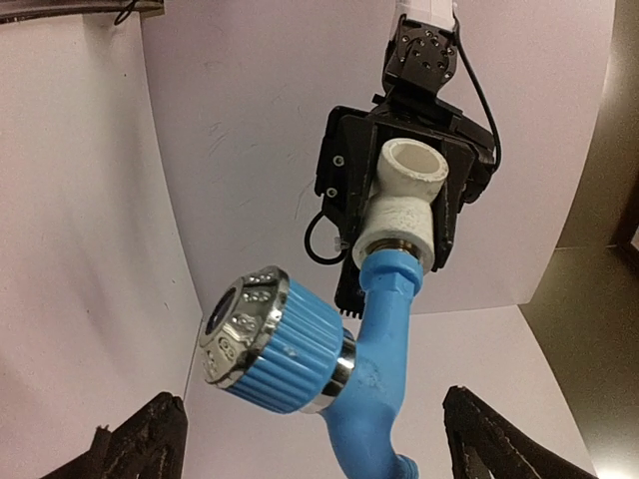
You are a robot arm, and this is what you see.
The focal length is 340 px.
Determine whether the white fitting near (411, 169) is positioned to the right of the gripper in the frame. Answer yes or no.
Yes
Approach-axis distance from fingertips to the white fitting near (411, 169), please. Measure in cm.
Roughly 9.5 centimeters
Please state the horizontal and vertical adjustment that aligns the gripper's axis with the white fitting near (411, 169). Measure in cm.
Right by 4.5 centimeters / up by 4.8 centimeters
